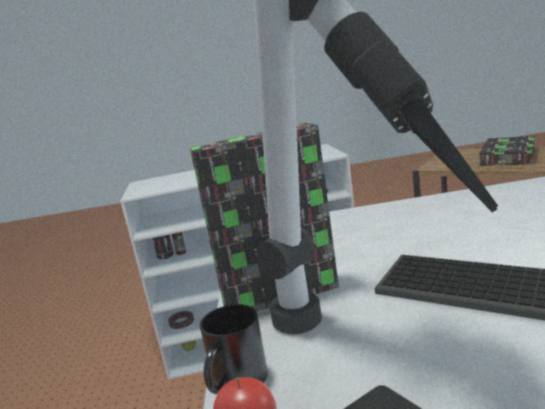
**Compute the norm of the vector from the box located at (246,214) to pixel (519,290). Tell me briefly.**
Straight-line distance, the box located at (246,214) to pixel (519,290): 16.1 in.

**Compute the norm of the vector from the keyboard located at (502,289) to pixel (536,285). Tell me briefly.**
Straight-line distance, the keyboard located at (502,289) to pixel (536,285): 1.9 in.

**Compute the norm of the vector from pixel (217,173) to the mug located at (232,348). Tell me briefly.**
Straight-line distance, pixel (217,173) to the mug located at (232,348): 10.1 in.

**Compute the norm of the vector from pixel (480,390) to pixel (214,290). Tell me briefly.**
Straight-line distance, pixel (480,390) to pixel (214,290): 61.3 in.

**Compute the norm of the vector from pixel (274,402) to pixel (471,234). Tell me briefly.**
Straight-line distance, pixel (274,402) to pixel (471,234): 23.2 in.

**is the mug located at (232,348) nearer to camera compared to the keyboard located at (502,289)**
Yes.

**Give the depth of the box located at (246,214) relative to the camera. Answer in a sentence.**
The distance from the camera to the box located at (246,214) comes out to 28.3 in.

